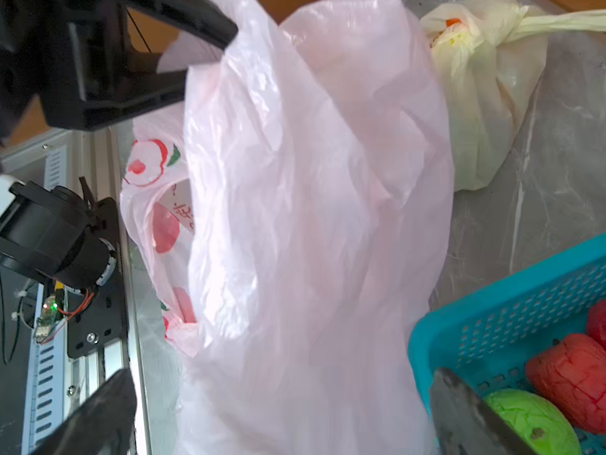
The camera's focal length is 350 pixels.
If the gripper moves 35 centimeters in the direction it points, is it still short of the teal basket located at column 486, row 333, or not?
no
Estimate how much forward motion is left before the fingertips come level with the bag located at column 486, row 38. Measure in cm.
32.8 centimeters
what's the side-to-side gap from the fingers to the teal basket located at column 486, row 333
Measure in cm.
16.4 centimeters to the right
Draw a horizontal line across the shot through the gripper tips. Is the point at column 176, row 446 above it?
no
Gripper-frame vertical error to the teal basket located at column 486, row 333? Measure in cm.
13.5 centimeters down
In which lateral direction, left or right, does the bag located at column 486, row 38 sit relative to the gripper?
right
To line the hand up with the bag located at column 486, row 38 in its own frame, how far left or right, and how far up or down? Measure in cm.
20.9 centimeters to the right / 5.9 centimeters up
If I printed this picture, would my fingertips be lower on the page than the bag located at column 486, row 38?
yes
